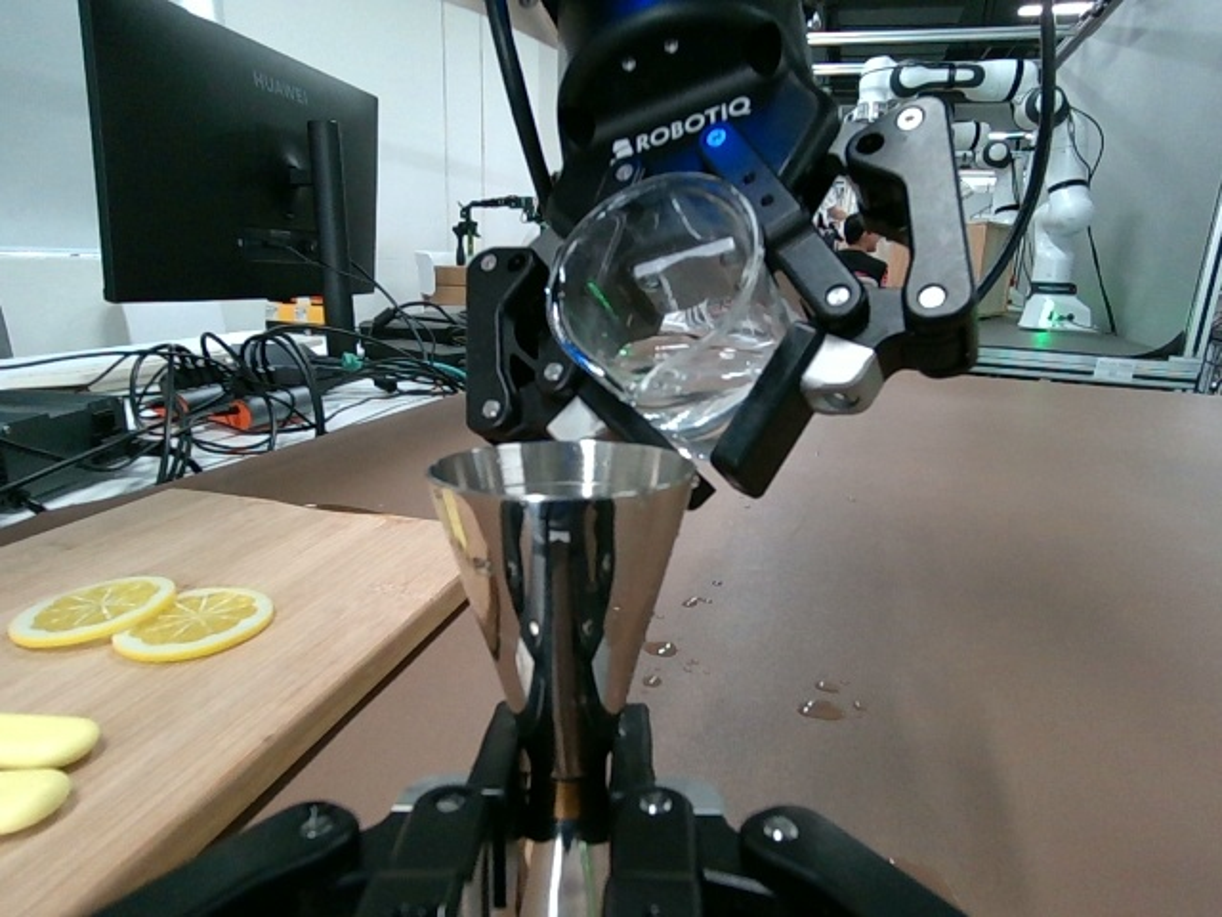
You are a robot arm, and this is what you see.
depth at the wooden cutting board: 23.3 cm
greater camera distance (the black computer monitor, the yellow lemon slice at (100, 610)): The black computer monitor
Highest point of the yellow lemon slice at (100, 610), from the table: 2.5 cm
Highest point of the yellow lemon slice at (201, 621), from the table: 2.2 cm
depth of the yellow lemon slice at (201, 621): 30.6 cm
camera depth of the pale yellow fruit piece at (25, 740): 22.2 cm
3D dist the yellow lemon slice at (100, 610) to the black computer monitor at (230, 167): 76.7 cm
